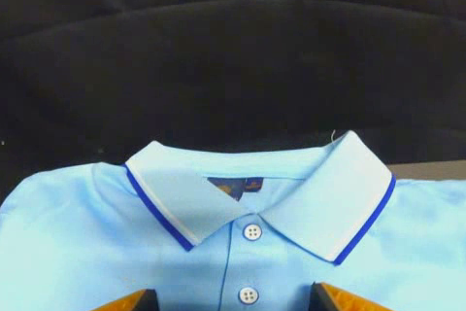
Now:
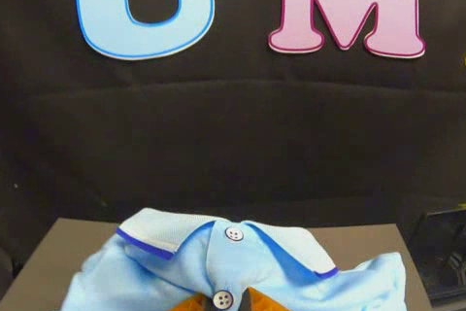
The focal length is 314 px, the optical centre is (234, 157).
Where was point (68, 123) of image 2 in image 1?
[51, 64]
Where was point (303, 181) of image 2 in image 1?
[323, 115]
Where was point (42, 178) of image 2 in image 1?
[28, 130]
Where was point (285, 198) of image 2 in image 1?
[302, 130]
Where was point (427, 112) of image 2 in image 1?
[456, 44]
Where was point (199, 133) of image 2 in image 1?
[202, 62]
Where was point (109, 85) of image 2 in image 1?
[95, 14]
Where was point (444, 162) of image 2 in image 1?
out of view
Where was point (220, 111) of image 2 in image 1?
[226, 35]
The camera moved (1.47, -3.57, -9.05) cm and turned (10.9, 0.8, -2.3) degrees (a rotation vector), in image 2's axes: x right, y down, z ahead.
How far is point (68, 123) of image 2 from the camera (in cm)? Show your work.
Match in image 1: (51, 64)
Lens distortion: too large to triangulate
Estimated depth ~ 59.8 cm
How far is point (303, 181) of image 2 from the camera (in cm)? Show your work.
Match in image 1: (323, 115)
Lens distortion: too large to triangulate
Estimated depth ~ 73.3 cm
